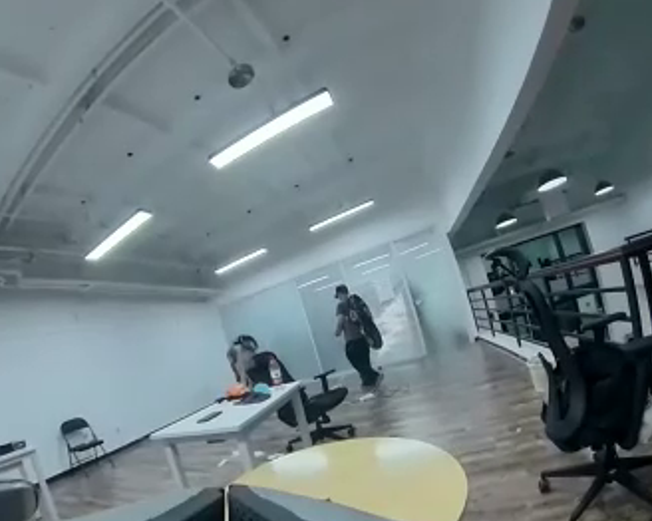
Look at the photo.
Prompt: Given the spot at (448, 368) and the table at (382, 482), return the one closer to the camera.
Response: The table at (382, 482) is nearer.

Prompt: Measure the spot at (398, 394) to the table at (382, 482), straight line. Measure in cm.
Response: About 336.6 cm.

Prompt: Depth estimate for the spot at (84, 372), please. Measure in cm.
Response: Around 330.8 cm.

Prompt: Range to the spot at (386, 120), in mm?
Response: 4690 mm or so.

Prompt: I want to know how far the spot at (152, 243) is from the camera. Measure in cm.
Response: The camera is 528.1 cm from the spot at (152, 243).

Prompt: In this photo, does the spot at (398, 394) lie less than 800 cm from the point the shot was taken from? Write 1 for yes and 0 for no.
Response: 1

